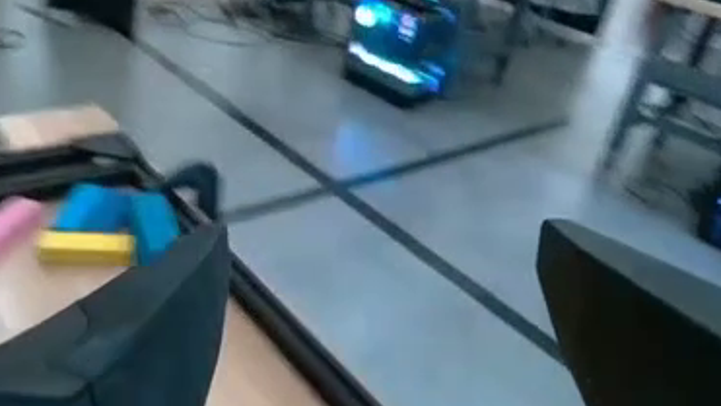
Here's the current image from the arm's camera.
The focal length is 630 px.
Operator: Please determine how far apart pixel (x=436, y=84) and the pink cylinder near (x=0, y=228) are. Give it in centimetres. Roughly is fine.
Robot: Close to 286 cm.
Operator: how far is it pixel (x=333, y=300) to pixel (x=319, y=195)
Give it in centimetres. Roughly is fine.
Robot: 56 cm or so.
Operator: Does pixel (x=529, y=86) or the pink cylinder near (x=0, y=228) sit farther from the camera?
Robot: Pixel (x=529, y=86) is farther.
